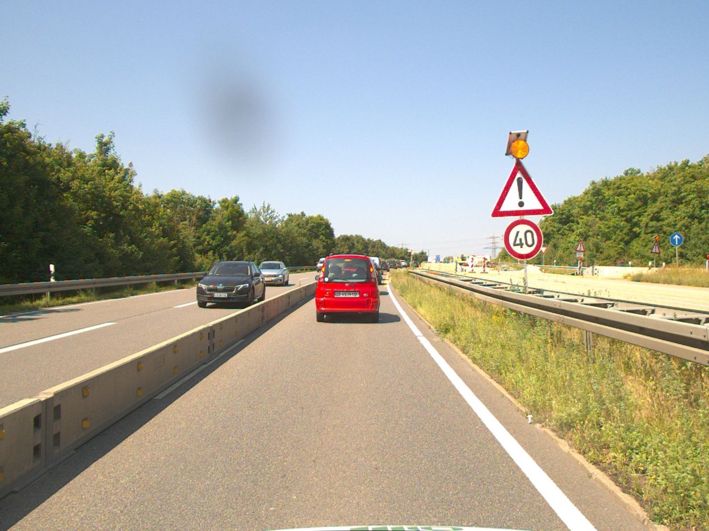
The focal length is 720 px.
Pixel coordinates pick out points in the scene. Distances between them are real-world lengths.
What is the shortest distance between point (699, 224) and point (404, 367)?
5345cm

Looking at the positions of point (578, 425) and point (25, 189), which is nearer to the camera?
point (578, 425)

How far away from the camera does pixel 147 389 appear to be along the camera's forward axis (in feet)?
24.9

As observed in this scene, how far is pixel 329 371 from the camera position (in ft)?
33.3

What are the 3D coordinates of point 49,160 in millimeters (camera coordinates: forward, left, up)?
(31979, 13515, 4443)

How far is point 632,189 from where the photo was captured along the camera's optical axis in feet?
260

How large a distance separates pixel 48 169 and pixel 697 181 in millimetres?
52440

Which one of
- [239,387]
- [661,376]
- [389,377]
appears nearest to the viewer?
[661,376]

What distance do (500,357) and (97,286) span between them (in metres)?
22.4

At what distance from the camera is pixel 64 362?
10.9m

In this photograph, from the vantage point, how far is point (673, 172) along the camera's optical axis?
244 feet

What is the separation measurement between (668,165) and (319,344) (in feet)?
238

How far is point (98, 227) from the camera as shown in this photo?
36784mm

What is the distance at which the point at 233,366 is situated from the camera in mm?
10533

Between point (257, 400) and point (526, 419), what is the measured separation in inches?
114

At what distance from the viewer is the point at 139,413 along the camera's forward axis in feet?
23.6

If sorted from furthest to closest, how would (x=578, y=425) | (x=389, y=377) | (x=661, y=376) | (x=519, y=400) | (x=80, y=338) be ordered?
(x=80, y=338)
(x=389, y=377)
(x=519, y=400)
(x=661, y=376)
(x=578, y=425)

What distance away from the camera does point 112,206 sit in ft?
121

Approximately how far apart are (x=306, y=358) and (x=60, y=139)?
25.6m

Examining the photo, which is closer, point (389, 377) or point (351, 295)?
point (389, 377)

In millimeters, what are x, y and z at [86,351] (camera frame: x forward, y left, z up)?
(12253, 4559, -1385)

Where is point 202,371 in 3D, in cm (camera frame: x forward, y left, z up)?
(999, 211, -140)

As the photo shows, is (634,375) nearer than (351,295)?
Yes
